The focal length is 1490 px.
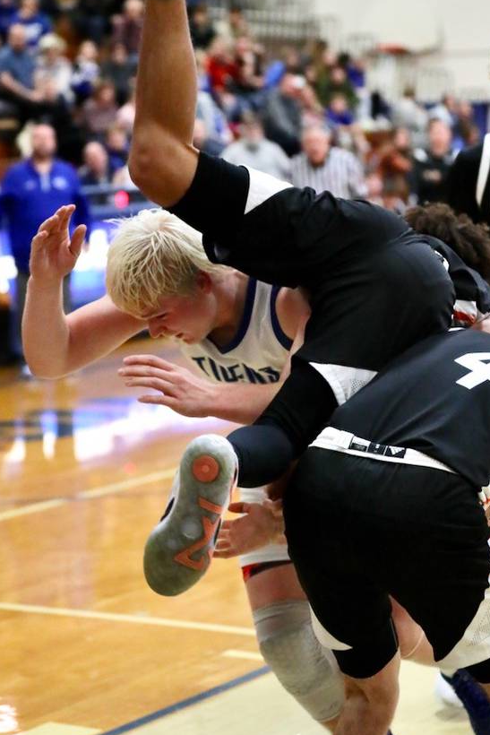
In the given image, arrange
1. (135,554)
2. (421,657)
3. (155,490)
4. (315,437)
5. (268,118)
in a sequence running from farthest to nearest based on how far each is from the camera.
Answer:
(268,118), (155,490), (135,554), (421,657), (315,437)

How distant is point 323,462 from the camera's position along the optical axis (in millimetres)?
2938

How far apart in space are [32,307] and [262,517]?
0.88 m

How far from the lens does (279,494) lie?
3.09m

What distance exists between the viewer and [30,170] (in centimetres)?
1247

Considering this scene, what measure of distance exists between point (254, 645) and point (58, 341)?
6.53 feet

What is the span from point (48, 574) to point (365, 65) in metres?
20.5

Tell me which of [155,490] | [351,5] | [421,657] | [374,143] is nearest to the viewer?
[421,657]

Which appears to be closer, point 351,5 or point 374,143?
point 374,143

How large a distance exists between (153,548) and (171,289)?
71 centimetres

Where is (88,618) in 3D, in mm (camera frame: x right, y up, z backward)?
(-595, -950, -5670)

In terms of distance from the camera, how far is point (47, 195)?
1247cm

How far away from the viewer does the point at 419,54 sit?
26.7 m

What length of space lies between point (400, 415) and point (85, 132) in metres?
12.3

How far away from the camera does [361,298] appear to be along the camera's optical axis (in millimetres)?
2984

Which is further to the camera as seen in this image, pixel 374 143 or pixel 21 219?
pixel 374 143

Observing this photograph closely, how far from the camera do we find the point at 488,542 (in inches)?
119

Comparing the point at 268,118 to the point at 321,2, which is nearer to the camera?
the point at 268,118

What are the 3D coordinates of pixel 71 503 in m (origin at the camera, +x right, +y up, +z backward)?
(-0.88, -0.69, -7.59)

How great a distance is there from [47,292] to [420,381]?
108 cm

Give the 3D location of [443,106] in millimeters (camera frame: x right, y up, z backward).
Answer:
(3022, 3968, -22660)

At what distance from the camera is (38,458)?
875 centimetres

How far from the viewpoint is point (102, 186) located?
1393 centimetres
